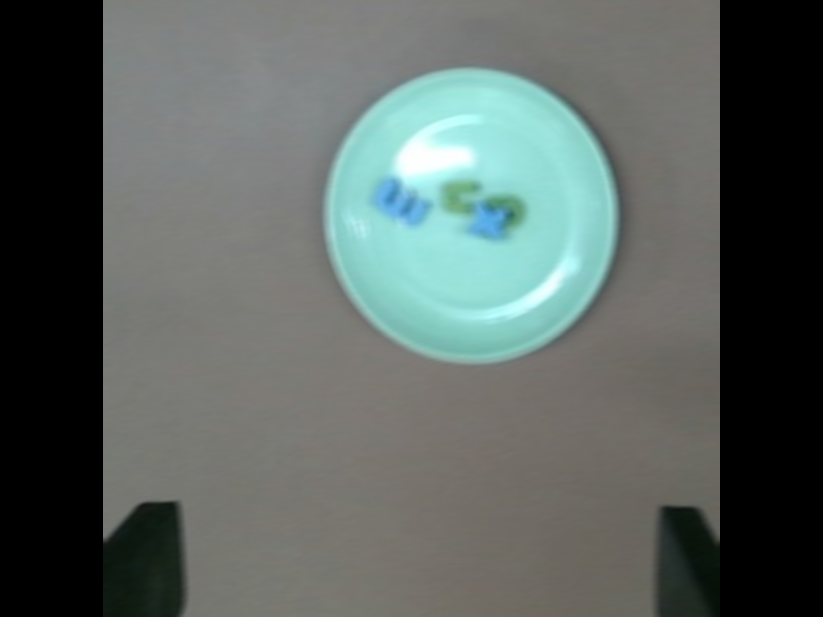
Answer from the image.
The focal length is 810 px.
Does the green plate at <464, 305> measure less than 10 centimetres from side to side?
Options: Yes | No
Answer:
No
